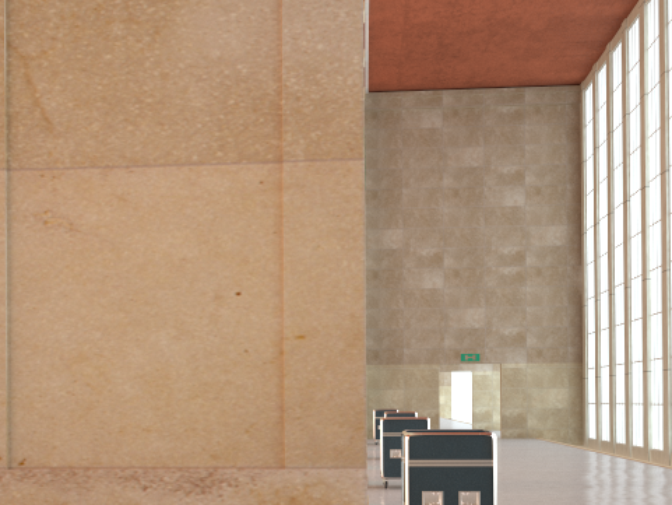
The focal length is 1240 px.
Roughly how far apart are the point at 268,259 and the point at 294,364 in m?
0.73

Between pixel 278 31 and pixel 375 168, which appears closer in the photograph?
pixel 278 31

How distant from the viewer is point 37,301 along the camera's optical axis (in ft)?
27.7

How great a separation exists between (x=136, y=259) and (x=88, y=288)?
387mm

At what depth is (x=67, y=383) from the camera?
329 inches

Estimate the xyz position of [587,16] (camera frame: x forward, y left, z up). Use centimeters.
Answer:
(5229, -1003, 939)

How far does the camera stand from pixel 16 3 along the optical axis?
28.5ft

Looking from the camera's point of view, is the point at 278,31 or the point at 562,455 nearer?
the point at 278,31

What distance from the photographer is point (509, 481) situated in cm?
2880

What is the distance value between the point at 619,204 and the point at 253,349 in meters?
47.3

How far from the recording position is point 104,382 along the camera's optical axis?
8.35 metres

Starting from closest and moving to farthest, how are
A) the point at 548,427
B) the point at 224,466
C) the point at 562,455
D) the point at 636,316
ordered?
the point at 224,466 → the point at 562,455 → the point at 636,316 → the point at 548,427

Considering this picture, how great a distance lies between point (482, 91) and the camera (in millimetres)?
63180

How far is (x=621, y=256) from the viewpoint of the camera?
53.6 metres

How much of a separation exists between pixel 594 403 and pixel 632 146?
13.5 metres

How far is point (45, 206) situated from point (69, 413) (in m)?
1.44

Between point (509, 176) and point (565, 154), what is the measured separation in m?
2.90

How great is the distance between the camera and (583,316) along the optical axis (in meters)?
61.7

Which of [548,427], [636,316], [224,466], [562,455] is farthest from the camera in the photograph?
[548,427]

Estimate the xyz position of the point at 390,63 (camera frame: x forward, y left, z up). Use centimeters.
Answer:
(5842, -242, 856)

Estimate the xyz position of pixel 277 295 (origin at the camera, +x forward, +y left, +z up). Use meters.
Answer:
(8.40, 0.40, -0.29)

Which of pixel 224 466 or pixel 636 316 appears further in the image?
pixel 636 316

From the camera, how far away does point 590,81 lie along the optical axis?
60880 mm
